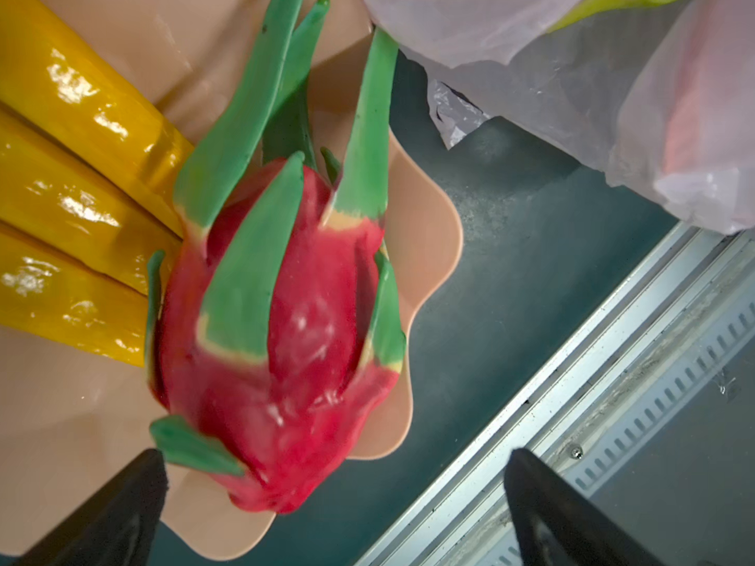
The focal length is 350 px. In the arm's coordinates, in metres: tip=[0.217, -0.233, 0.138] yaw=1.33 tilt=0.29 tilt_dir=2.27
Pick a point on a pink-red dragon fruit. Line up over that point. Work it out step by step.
Pink-red dragon fruit: pixel (290, 340)
Where the gripper would land: (326, 426)
Error right in the image ≈ -0.011 m
Error up in the image ≈ 0.029 m
Image right, in the arm's axes = (cos(yaw), sin(yaw)) = (cos(1.33), sin(1.33)) = (0.238, 0.971)
Image up, in the arm's axes = (-sin(yaw), cos(yaw)) = (-0.971, 0.238)
Move = error right × image right + error up × image up = -0.011 × (0.238, 0.971) + 0.029 × (-0.971, 0.238) = (-0.031, -0.004) m
New position = tip + move = (0.217, -0.233) + (-0.031, -0.004) = (0.186, -0.237) m
Distance to move = √((-0.031)² + (-0.004)²) = 0.031 m
Lined up before moving (within 0.02 m)? 0.031 ≥ 0.02, so no
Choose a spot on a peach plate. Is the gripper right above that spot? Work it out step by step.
Peach plate: pixel (29, 432)
Where the gripper would land: (326, 426)
Error right in the image ≈ -0.135 m
Error up in the image ≈ -0.035 m
Image right, in the arm's axes = (cos(yaw), sin(yaw)) = (cos(1.33), sin(1.33)) = (0.238, 0.971)
Image up, in the arm's axes = (-sin(yaw), cos(yaw)) = (-0.971, 0.238)
Move = error right × image right + error up × image up = -0.135 × (0.238, 0.971) + (-0.035) × (-0.971, 0.238) = (0.002, -0.139) m
New position = tip + move = (0.217, -0.233) + (0.002, -0.139) = (0.219, -0.372) m
Distance to move = √(0.002² + (-0.139)²) = 0.139 m
Lined up (within 0.02 m)? 0.139 ≥ 0.02, so no
